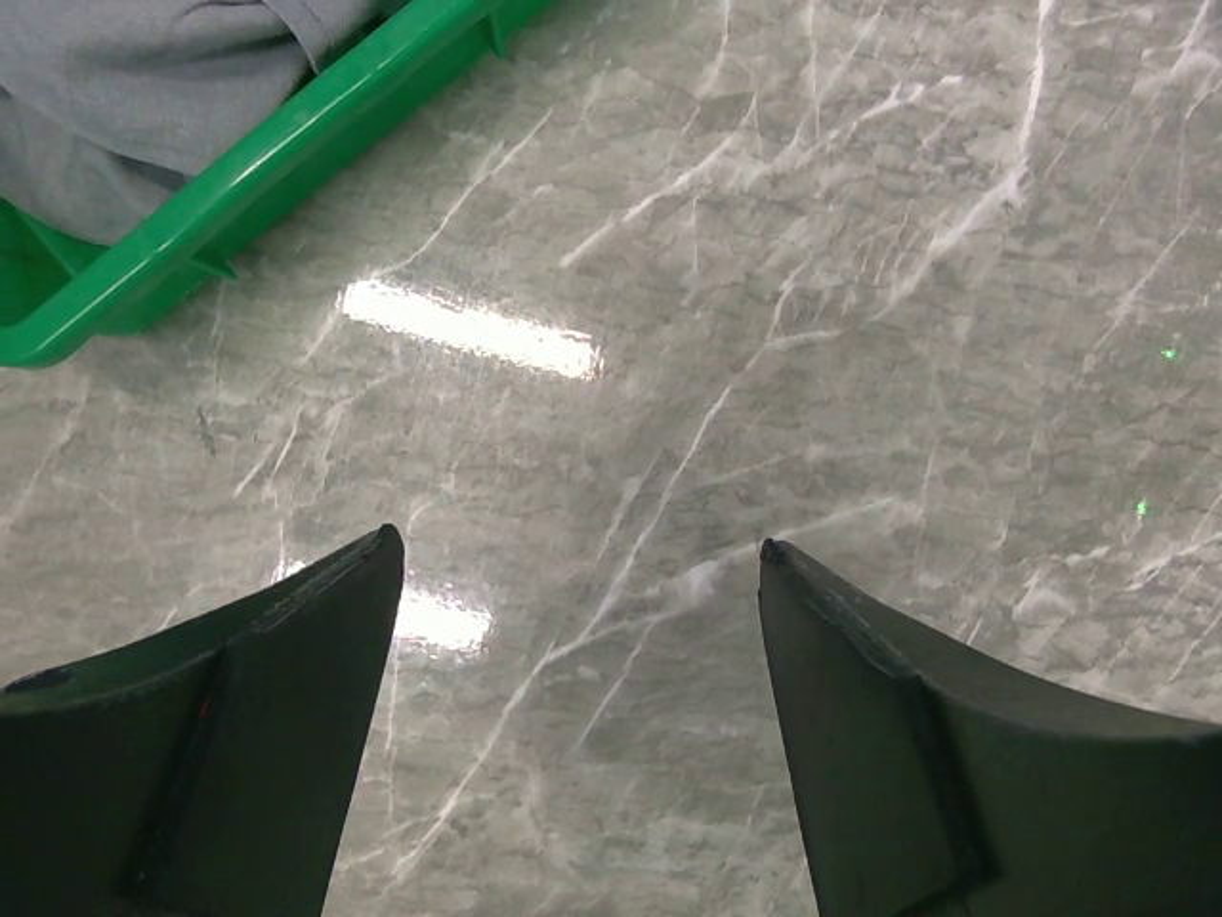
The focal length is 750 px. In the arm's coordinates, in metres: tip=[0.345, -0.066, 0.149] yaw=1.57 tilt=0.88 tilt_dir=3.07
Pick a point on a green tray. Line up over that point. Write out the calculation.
Green tray: pixel (69, 291)
Where the gripper would land: (566, 506)
Error right in the image ≈ -0.145 m
Error up in the image ≈ 0.066 m
Image right, in the arm's axes = (cos(yaw), sin(yaw)) = (cos(1.57), sin(1.57)) = (0.001, 1.000)
Image up, in the arm's axes = (-sin(yaw), cos(yaw)) = (-1.000, 0.001)
Move = error right × image right + error up × image up = -0.145 × (0.001, 1.000) + 0.066 × (-1.000, 0.001) = (-0.066, -0.145) m
New position = tip + move = (0.345, -0.066) + (-0.066, -0.145) = (0.279, -0.211) m
Distance to move = √((-0.066)² + (-0.145)²) = 0.159 m
Lined up before the move (within 0.02 m)? 0.159 ≥ 0.02, so no
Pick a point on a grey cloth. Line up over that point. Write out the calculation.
Grey cloth: pixel (125, 94)
Where the gripper would land: (566, 506)
Error right in the image ≈ -0.128 m
Error up in the image ≈ 0.122 m
Image right, in the arm's axes = (cos(yaw), sin(yaw)) = (cos(1.57), sin(1.57)) = (0.001, 1.000)
Image up, in the arm's axes = (-sin(yaw), cos(yaw)) = (-1.000, 0.001)
Move = error right × image right + error up × image up = -0.128 × (0.001, 1.000) + 0.122 × (-1.000, 0.001) = (-0.122, -0.128) m
New position = tip + move = (0.345, -0.066) + (-0.122, -0.128) = (0.223, -0.194) m
Distance to move = √((-0.122)² + (-0.128)²) = 0.177 m
Lined up before the move (within 0.02 m)? 0.177 ≥ 0.02, so no
